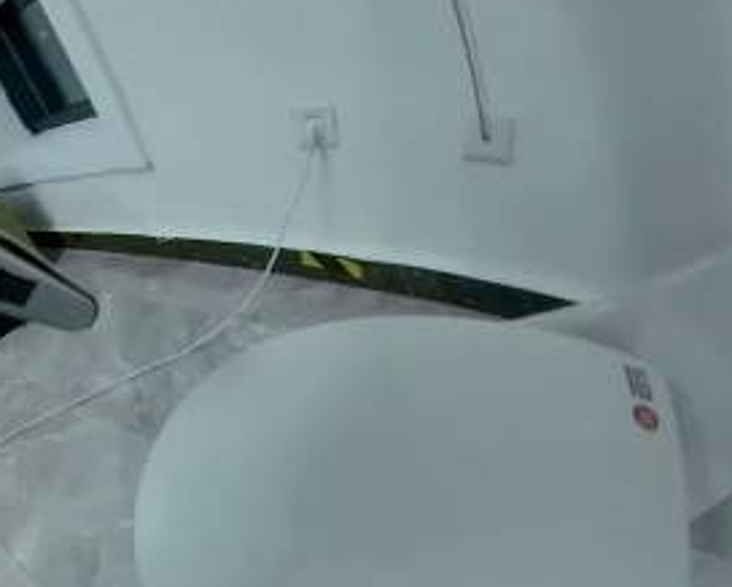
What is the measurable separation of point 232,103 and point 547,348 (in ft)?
2.793

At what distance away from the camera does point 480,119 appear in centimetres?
80.3

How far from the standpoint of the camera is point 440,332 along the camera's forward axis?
39.8 cm

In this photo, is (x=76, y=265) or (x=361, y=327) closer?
(x=361, y=327)

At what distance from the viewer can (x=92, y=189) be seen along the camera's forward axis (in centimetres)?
121.7

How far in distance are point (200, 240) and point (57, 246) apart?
0.871 m

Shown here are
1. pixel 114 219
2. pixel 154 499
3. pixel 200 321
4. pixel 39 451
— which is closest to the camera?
pixel 154 499

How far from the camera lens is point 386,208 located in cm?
99.2

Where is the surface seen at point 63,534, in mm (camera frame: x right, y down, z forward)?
(-615, 504, 591)

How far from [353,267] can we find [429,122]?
404mm

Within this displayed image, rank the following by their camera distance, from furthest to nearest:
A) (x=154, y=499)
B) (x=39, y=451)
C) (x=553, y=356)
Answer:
(x=39, y=451) → (x=553, y=356) → (x=154, y=499)

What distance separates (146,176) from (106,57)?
0.361 metres

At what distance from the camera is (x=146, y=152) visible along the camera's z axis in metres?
1.066

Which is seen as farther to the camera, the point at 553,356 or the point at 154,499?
the point at 553,356

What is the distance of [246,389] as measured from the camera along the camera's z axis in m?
0.354

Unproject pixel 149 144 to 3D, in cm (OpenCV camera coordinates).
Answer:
(-56.7, -45.2, 104.3)

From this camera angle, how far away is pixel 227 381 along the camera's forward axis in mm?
363

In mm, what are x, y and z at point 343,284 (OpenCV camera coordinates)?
(-60, -26, 1141)

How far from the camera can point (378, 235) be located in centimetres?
104.7

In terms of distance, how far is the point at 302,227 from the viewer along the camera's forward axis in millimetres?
1095

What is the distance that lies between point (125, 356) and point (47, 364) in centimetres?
30.4

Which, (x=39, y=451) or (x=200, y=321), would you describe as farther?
(x=200, y=321)

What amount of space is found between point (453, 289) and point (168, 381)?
0.736 m
